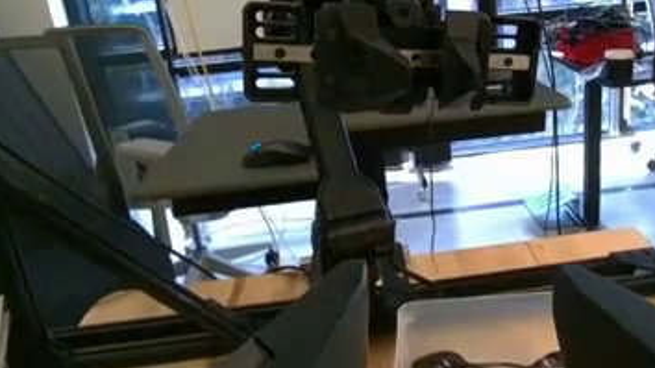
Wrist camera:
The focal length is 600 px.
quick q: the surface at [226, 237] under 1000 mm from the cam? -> No
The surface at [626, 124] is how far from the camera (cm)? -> 337.2 cm
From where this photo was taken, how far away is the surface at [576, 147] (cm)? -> 300.0 cm
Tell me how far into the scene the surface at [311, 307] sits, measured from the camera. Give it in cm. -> 8.5 cm
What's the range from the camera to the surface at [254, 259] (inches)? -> 105.0 in
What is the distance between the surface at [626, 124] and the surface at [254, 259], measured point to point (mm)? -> 2314 mm
